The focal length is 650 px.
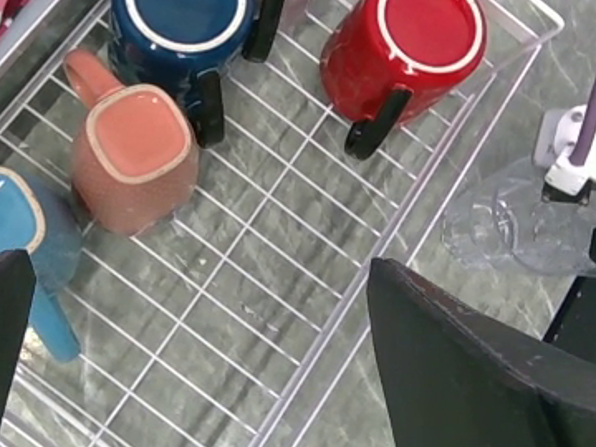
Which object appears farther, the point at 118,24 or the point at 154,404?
the point at 154,404

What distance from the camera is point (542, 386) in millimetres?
81

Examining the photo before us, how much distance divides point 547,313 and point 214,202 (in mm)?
282

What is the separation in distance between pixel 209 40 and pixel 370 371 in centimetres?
27.3

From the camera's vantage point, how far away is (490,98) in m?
0.56

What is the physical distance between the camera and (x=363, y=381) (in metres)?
0.49

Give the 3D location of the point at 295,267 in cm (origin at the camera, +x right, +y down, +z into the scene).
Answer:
(-0.3, 3.3, 49.3)

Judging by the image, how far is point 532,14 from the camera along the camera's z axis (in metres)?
0.59

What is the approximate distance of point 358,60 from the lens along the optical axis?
0.42 meters

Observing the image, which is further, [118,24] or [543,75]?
[543,75]

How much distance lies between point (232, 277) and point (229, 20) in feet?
0.63

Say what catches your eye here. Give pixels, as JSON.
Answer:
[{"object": "shallow white wire dish rack", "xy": [244, 338]}]

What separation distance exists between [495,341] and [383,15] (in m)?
0.33

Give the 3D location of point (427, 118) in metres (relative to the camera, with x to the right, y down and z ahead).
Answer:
(0.105, -0.086, 0.541)

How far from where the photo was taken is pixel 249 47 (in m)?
0.42

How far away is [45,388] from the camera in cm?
43.2

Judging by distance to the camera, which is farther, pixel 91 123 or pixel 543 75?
pixel 543 75

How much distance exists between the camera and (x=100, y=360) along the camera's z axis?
1.458 ft
